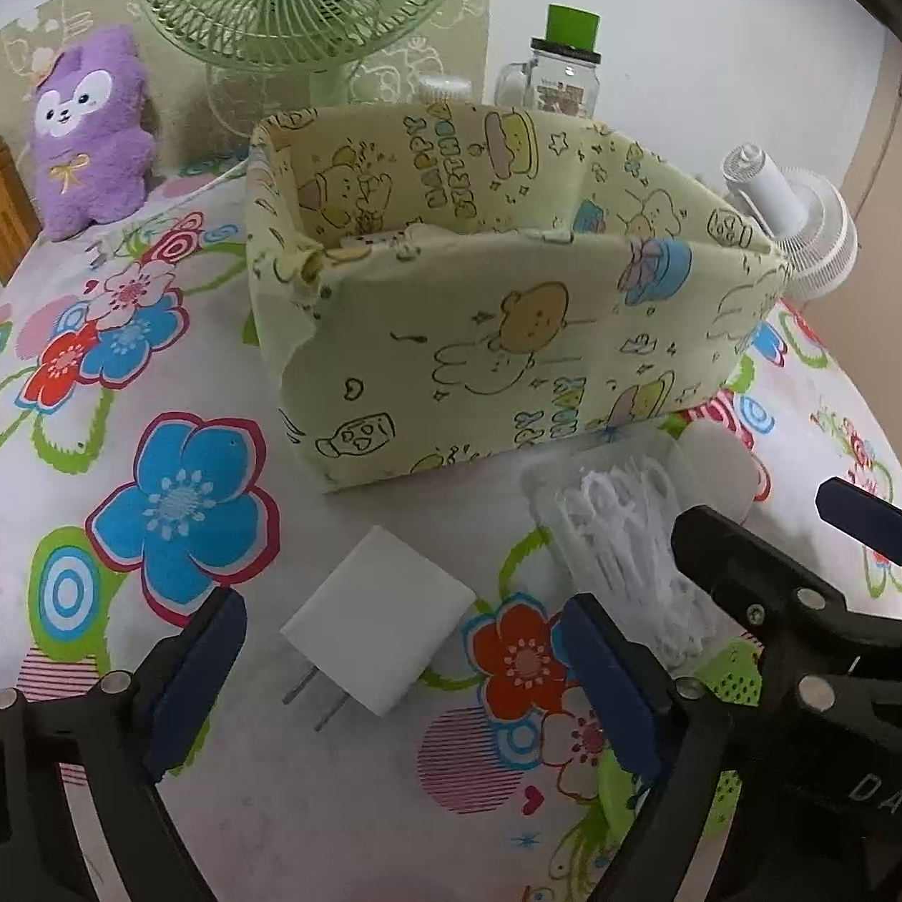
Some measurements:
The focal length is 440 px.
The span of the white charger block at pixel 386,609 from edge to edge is 4 cm.
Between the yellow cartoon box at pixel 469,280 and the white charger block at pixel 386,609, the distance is 9 cm.
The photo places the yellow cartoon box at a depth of 9 cm.
